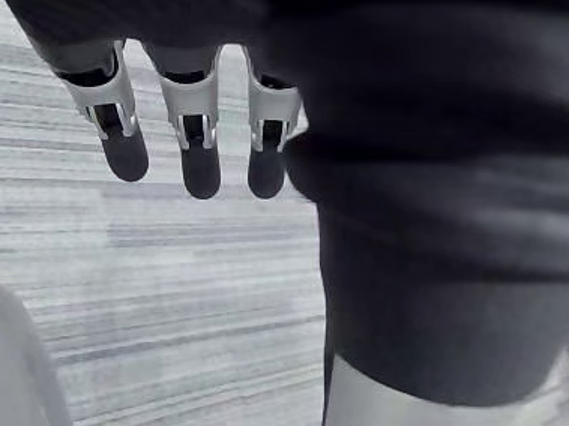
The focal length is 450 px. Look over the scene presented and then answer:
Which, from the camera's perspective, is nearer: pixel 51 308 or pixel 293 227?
pixel 51 308

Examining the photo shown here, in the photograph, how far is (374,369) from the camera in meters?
0.07

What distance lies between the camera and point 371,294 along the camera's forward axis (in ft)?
0.22

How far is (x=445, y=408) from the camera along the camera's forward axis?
7.3 cm

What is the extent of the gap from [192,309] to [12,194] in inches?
10.63

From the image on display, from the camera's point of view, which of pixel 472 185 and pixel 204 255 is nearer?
pixel 472 185

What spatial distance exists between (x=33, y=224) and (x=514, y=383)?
59.5 cm

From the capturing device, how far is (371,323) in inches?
2.78

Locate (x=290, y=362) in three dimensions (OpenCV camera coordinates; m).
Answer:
(0.009, 0.242, 0.709)

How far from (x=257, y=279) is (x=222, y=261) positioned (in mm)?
66

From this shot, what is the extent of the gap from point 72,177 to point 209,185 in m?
0.48

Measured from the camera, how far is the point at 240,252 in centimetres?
71.5

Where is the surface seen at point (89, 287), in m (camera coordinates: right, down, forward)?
(-0.249, 0.096, 0.570)

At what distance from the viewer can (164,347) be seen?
0.60 metres

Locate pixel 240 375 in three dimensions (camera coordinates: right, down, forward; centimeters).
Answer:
(-6.5, 24.4, 65.4)

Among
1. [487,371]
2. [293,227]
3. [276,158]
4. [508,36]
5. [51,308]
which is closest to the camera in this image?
[508,36]

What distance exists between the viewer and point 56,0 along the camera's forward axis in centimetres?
7.9

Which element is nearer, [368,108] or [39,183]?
[368,108]

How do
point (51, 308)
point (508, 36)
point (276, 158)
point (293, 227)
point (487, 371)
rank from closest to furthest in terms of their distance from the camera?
point (508, 36)
point (487, 371)
point (276, 158)
point (51, 308)
point (293, 227)

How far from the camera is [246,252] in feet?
2.37

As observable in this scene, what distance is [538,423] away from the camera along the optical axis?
41.42 inches

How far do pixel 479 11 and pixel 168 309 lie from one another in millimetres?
624
